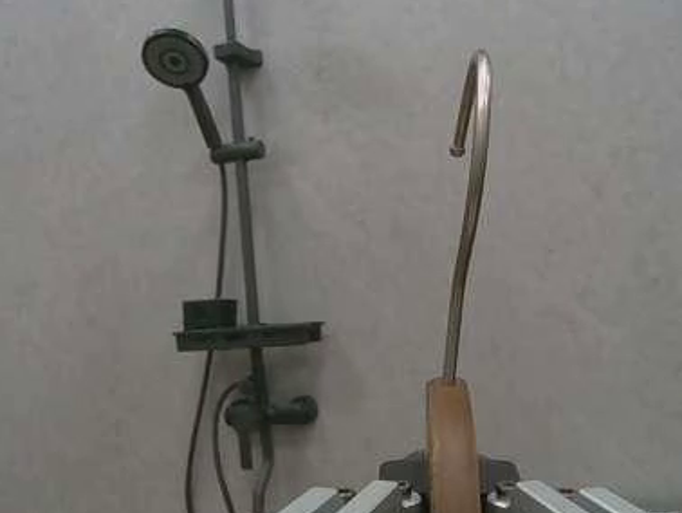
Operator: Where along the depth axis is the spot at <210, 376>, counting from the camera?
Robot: 1.52 m, roughly.
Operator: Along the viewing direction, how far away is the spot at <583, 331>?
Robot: 1.27 m from the camera.
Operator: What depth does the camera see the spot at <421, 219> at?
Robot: Roughly 1.38 m from the viewpoint.
